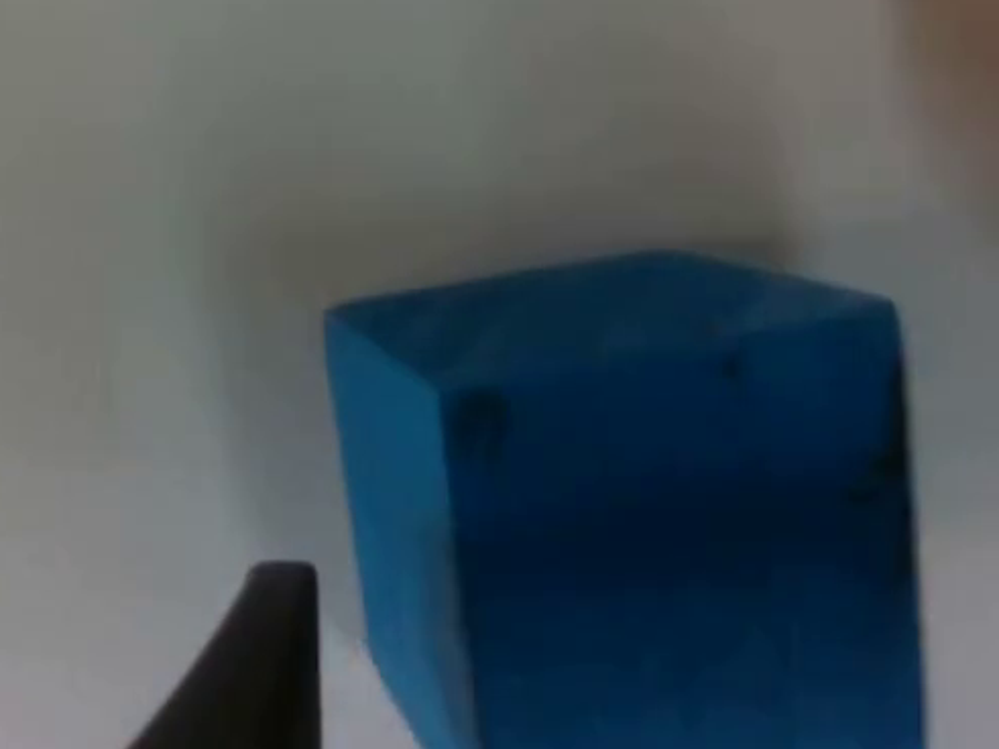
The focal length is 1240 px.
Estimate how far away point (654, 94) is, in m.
0.170
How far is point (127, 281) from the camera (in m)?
0.156
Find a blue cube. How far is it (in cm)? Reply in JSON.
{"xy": [633, 507], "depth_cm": 12.1}
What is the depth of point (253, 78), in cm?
15.7
